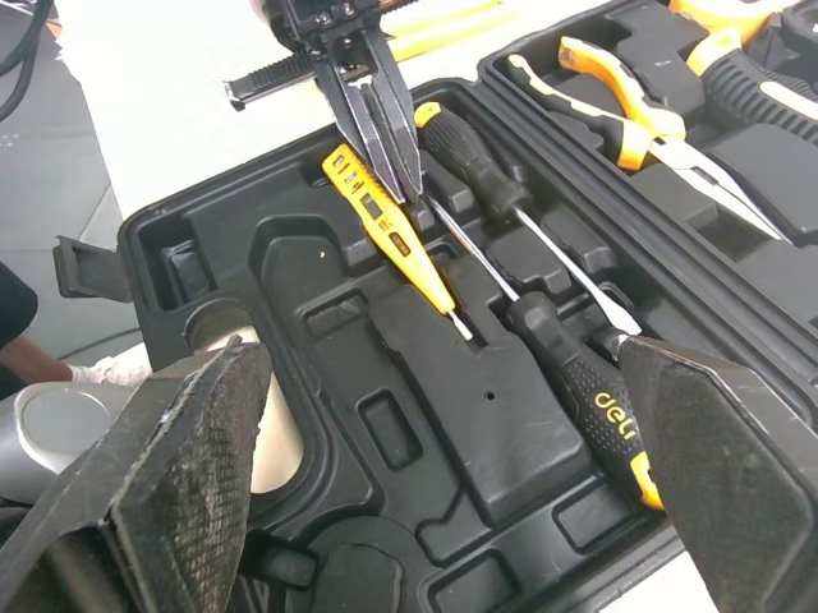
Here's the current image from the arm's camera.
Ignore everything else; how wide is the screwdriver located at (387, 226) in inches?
0.6 inches
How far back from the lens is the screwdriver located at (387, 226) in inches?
8.7 inches
